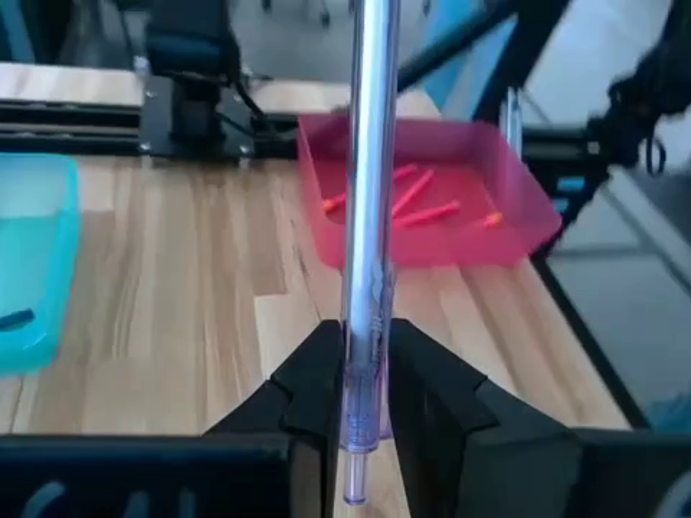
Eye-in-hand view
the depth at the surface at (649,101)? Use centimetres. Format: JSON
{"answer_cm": 63.5}
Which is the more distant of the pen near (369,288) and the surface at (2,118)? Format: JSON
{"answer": "surface at (2,118)"}
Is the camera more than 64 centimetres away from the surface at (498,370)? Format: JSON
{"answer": false}
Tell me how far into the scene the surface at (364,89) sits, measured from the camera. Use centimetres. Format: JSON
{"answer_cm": 8.9}
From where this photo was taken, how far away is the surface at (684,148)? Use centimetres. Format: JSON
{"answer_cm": 267.3}
